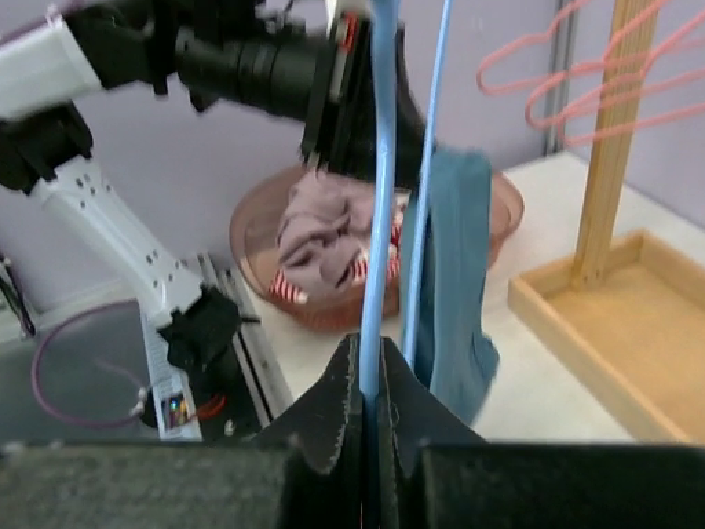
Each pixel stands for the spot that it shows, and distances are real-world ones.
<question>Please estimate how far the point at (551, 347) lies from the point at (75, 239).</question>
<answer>Roughly 72.9 centimeters</answer>
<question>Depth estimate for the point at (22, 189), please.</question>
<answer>Roughly 54.0 centimeters</answer>
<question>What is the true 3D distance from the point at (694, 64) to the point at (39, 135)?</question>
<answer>Roughly 85.8 centimeters</answer>
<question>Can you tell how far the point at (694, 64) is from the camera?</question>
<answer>Roughly 77.4 centimeters</answer>
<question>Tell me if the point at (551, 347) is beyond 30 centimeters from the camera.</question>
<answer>Yes</answer>
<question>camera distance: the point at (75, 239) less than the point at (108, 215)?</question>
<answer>No</answer>
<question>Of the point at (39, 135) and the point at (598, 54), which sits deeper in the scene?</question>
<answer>The point at (598, 54)</answer>
